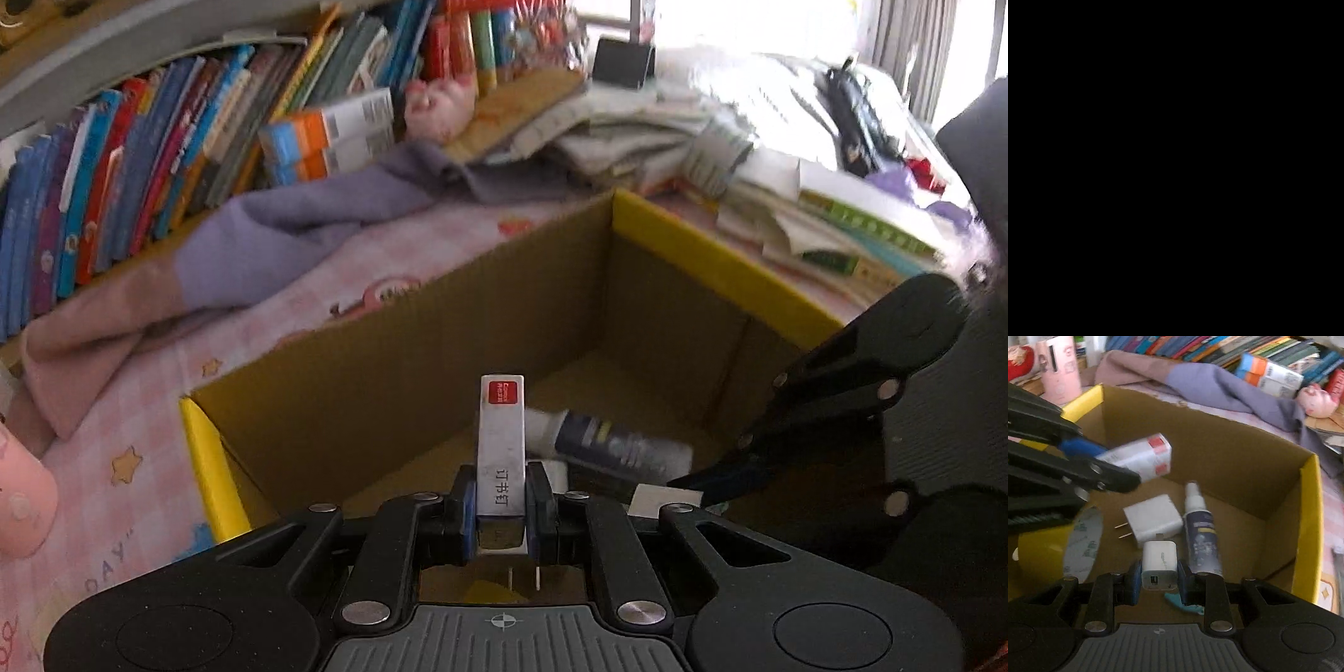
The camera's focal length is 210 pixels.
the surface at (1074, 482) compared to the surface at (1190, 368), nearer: the surface at (1074, 482)
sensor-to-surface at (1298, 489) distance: 17.8 cm
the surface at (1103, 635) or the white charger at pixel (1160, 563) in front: the surface at (1103, 635)
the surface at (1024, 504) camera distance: 6.2 cm
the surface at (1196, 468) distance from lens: 24.2 cm
